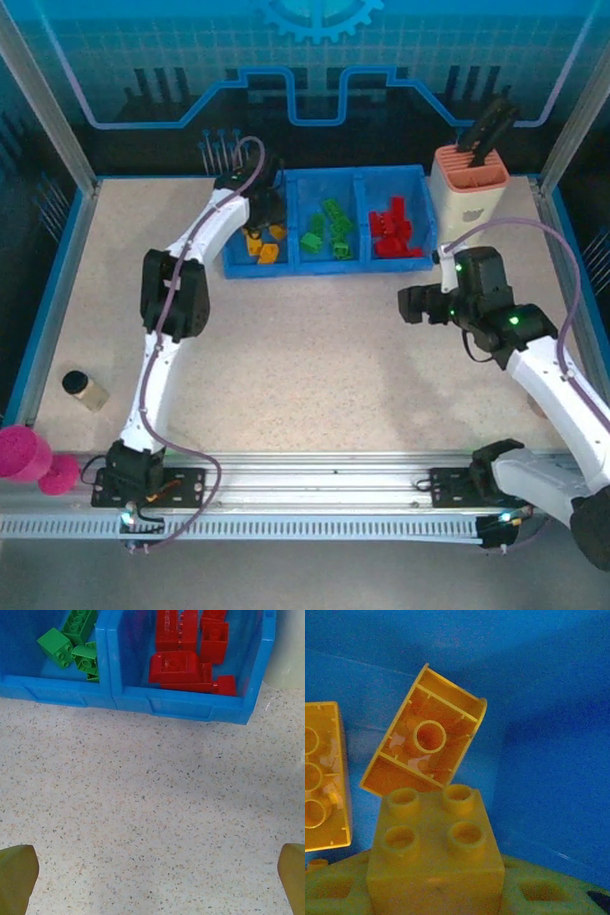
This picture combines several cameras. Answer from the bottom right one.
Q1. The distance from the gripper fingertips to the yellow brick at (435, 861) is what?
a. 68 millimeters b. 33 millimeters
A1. b. 33 millimeters

